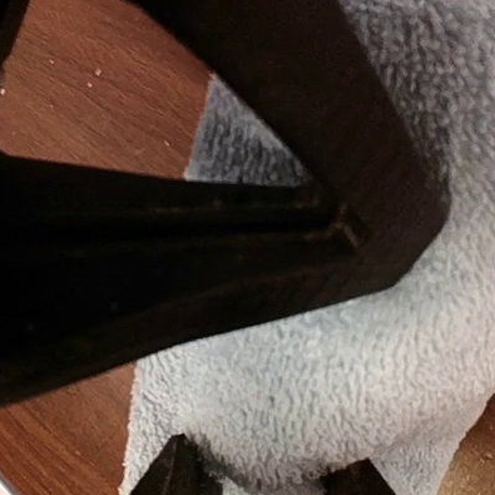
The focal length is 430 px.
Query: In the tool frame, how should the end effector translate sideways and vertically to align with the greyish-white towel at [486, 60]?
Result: Shift 1.5 in to the right and 3.5 in up.
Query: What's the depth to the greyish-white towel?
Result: Roughly 2.4 in.
